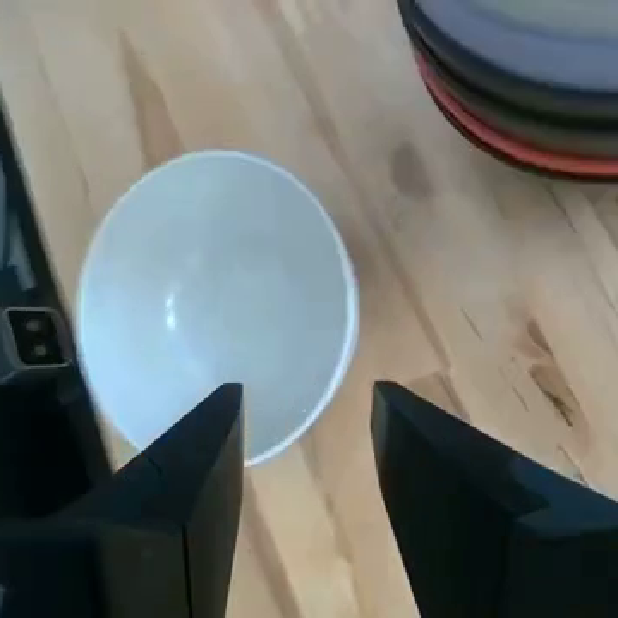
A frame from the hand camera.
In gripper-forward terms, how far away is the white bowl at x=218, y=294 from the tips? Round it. roughly 8 inches
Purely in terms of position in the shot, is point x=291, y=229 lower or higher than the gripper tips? higher
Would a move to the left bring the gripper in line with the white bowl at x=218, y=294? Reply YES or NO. YES
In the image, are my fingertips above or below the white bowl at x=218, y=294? below
